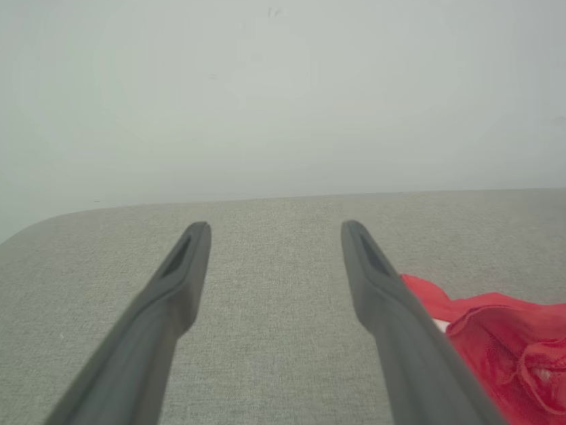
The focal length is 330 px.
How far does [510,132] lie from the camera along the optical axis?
621mm

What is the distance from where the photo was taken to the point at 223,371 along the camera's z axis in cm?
23.8

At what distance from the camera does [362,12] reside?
525 millimetres

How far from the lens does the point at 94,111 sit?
601 millimetres

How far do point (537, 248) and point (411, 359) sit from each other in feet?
1.200

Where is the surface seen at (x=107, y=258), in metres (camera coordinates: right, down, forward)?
(-0.195, 0.051, 0.371)

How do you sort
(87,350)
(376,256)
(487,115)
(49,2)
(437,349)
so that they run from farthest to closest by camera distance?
(487,115) → (49,2) → (87,350) → (376,256) → (437,349)

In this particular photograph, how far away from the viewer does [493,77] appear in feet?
1.878

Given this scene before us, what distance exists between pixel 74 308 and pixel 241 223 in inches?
7.94

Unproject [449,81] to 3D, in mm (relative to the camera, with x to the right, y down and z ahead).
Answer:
(299, -234, 576)

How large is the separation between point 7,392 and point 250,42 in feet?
1.768

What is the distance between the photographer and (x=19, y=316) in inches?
11.84

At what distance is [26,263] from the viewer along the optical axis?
38.1 cm

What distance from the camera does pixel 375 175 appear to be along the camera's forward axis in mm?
660

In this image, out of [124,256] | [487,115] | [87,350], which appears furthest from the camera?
[487,115]

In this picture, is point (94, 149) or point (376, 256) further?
point (94, 149)

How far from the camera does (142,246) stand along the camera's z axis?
1.275 feet

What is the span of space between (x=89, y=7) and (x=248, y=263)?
503 millimetres

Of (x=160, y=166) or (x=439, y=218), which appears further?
(x=160, y=166)

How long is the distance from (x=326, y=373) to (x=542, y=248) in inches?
10.77

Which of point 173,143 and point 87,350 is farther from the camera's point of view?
point 173,143

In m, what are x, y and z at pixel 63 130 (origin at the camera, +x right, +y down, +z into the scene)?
(-0.412, -0.154, 0.618)

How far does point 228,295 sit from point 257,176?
1.262ft
